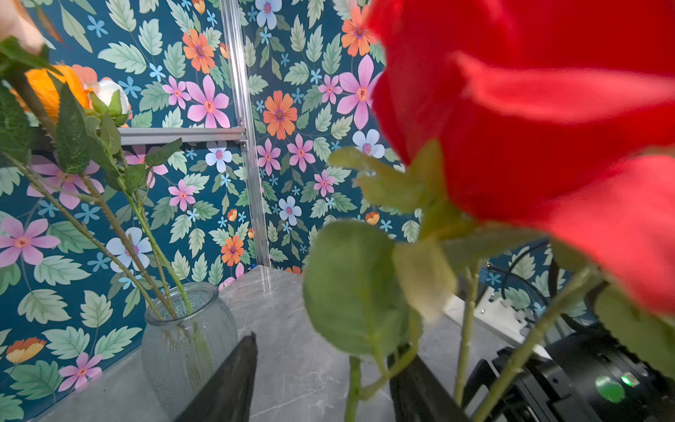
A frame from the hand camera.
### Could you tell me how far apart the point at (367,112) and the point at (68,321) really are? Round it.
70 centimetres or so.

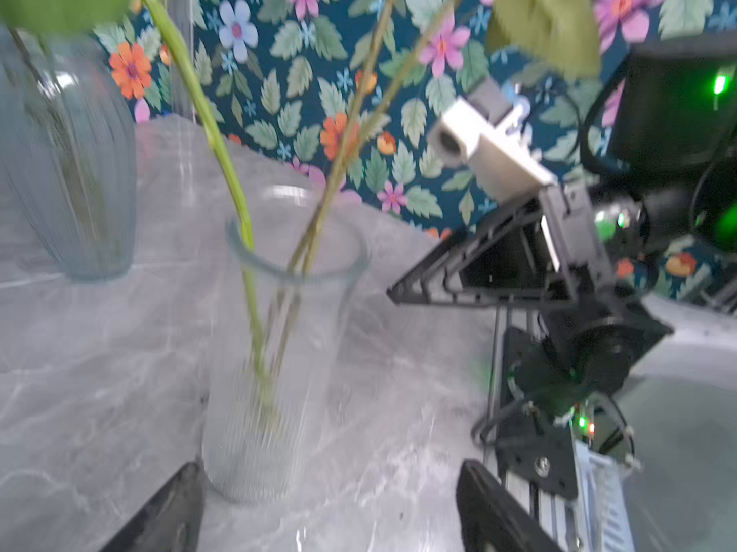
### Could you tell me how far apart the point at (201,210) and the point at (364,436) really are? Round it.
37 centimetres or so.

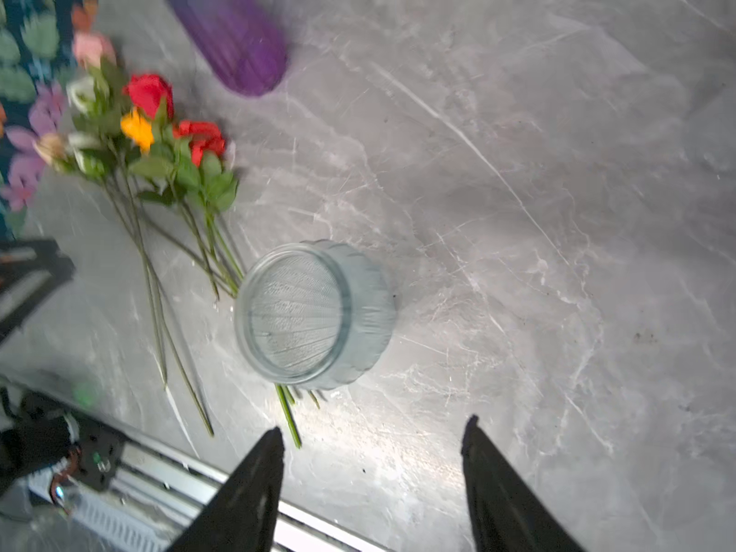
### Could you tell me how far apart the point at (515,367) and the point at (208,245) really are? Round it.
42 centimetres or so.

